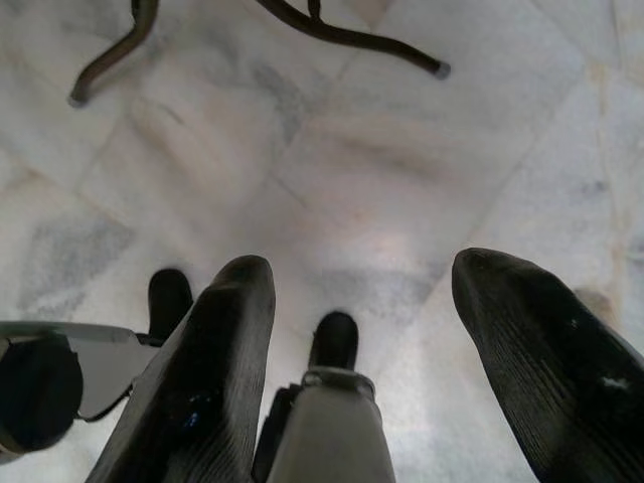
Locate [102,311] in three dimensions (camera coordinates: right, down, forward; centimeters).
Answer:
(-36.3, 11.7, 66.8)

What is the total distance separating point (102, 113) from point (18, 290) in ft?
1.08

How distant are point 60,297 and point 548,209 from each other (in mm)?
810

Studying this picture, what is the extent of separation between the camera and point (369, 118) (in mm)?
665

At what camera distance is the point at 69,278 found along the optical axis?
67.6 centimetres

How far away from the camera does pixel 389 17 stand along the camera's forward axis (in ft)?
2.23

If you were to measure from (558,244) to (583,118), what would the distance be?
0.691 ft

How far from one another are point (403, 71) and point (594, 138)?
0.33 m

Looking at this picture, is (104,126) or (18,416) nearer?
(18,416)

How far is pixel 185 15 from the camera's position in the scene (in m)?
0.70

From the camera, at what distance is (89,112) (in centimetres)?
69.9

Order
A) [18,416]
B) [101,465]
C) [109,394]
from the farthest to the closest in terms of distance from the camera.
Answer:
[109,394] > [18,416] > [101,465]

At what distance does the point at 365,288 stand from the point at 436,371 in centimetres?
16.8

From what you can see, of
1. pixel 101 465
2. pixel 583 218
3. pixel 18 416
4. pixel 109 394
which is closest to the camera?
pixel 101 465

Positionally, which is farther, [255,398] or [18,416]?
[18,416]

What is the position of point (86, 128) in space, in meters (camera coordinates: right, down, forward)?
(-0.408, -0.193, 0.696)

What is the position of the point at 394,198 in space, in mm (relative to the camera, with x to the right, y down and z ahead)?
(116, -66, 654)

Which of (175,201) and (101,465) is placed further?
(175,201)

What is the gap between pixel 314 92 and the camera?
0.67 m

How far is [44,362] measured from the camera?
330 millimetres

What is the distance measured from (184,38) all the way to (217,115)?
0.15m

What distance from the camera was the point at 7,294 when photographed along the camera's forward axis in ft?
2.24

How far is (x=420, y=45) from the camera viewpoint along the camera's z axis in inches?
26.51
